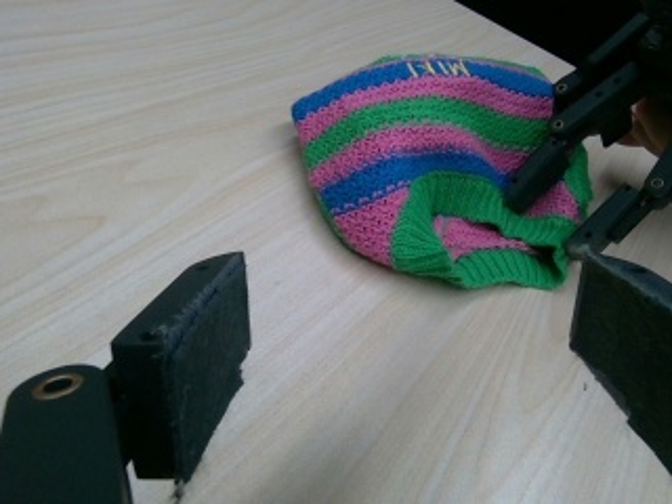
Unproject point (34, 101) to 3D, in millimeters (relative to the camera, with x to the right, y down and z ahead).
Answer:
(-137, -69, 218)

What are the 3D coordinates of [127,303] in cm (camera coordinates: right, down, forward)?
(-7.1, 1.8, 16.1)

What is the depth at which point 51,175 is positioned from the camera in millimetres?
191

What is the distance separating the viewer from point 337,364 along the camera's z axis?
163 millimetres

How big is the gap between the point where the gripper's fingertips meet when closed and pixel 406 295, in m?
0.081

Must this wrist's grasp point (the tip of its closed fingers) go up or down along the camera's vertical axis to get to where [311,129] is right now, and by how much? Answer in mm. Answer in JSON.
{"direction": "up", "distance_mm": 66}

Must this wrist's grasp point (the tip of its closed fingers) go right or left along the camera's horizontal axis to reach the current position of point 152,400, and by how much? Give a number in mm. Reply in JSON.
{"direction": "left", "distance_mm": 45}

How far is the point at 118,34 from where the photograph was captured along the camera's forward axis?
10.78 inches

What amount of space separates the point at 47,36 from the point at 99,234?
0.148 meters

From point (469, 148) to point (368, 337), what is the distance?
0.107 metres

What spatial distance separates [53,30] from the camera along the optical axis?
26.0 centimetres

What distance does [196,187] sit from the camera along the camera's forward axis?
0.205 m

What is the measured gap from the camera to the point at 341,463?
14.0 centimetres

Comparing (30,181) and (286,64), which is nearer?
(30,181)

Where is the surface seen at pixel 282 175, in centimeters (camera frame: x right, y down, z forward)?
(-2.5, -3.7, 22.4)

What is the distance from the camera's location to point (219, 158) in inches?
8.72

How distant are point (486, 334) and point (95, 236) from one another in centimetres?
15.8

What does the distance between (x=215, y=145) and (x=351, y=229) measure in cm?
8.4

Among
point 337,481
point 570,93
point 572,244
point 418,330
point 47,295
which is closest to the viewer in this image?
point 337,481

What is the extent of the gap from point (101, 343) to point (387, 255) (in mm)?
107

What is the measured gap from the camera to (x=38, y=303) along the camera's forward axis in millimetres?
154

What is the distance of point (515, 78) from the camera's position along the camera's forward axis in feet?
0.764

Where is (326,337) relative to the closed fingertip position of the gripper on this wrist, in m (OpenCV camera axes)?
(-0.022, 0.024, 0.057)

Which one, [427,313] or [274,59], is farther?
[274,59]

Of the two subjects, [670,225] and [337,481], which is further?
[670,225]

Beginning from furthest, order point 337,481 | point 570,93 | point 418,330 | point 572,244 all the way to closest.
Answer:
1. point 570,93
2. point 572,244
3. point 418,330
4. point 337,481

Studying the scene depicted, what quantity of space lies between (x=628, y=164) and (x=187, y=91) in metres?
0.308
